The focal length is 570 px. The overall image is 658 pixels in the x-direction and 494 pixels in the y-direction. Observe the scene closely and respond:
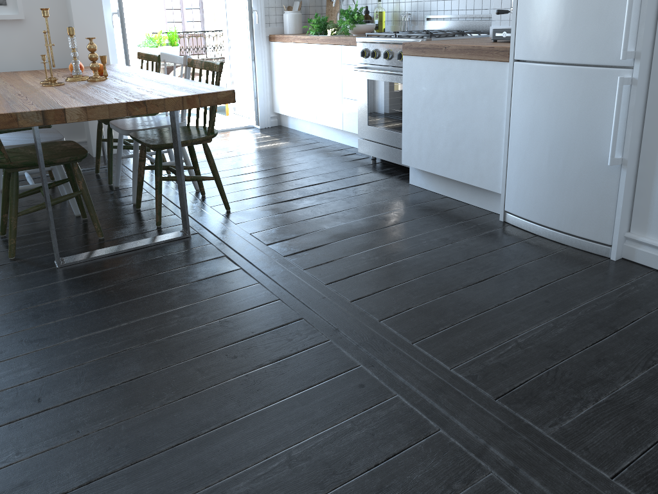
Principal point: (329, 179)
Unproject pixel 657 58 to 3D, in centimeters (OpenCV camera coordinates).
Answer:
(128, -47, 221)

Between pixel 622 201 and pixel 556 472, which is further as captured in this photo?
pixel 622 201

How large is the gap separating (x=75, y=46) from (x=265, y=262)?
1850mm

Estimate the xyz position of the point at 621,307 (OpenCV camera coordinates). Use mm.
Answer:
(1064, 463, 2056)

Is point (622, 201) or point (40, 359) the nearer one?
point (40, 359)

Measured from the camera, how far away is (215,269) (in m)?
2.45

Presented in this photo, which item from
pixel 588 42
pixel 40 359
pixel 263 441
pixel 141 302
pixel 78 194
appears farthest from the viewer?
pixel 78 194

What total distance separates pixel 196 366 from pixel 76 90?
1750 millimetres

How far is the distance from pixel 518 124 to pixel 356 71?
1827 millimetres

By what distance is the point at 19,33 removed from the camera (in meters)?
4.23

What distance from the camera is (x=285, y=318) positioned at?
80.5 inches

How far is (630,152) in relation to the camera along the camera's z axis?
2304 mm

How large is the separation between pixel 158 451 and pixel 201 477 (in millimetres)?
156

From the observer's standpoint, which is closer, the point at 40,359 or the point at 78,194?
the point at 40,359

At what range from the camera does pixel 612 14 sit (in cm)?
224

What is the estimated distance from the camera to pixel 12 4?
4.17m

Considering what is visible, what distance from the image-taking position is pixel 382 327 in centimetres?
197

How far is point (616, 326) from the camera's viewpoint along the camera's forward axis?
1.93 metres

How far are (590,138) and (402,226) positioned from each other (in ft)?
3.19

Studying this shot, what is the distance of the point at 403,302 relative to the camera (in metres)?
2.13

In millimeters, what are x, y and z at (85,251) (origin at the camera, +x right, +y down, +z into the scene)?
(-1159, 340, 2688)

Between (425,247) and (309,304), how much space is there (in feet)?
2.40

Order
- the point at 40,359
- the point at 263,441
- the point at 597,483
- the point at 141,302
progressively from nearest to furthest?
the point at 597,483 → the point at 263,441 → the point at 40,359 → the point at 141,302
